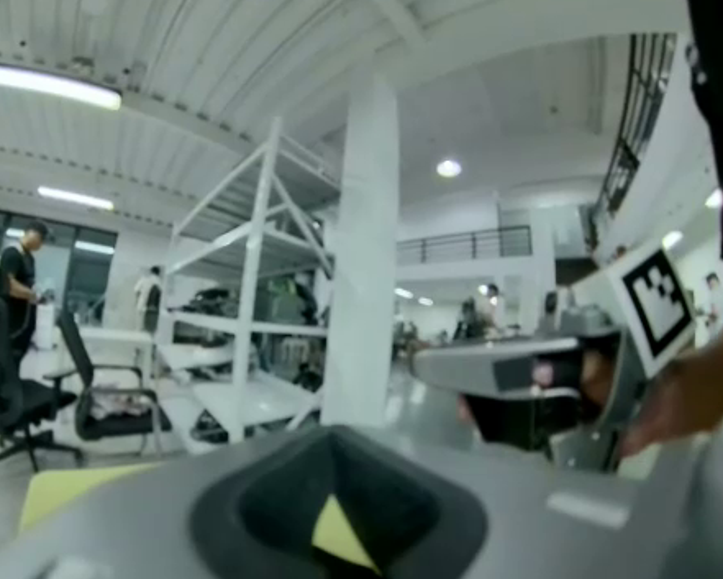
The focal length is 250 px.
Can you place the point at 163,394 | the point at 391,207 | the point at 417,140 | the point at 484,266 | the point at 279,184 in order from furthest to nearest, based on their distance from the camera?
the point at 484,266 > the point at 417,140 > the point at 163,394 > the point at 391,207 > the point at 279,184

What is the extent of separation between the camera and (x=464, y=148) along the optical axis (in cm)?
583.4

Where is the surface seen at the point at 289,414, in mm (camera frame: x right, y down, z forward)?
(-336, 601, 1065)

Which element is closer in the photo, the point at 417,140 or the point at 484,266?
the point at 417,140

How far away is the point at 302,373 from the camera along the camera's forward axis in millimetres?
1765

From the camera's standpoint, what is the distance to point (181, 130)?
1.714 m

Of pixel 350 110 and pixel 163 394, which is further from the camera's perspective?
pixel 163 394

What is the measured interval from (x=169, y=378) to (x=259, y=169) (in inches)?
123.19

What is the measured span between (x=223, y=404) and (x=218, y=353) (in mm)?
385

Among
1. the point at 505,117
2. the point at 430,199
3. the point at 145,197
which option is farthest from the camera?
the point at 430,199

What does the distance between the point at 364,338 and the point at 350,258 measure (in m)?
0.396

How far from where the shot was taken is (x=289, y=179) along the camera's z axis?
1.319 m

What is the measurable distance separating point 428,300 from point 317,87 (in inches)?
253.77

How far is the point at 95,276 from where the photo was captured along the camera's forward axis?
315.2 cm

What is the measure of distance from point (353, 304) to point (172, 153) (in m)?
3.039

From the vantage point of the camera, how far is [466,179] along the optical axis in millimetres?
6856

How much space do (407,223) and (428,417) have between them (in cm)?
657.3

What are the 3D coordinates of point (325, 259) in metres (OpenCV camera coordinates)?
(-0.182, -0.152, 1.247)

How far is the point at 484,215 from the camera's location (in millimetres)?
6720

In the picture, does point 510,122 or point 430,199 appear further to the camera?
point 430,199

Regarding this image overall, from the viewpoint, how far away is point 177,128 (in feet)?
5.547

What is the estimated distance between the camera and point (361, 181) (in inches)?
49.35

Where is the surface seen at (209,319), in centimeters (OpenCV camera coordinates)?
(-76.0, 14.4, 108.6)
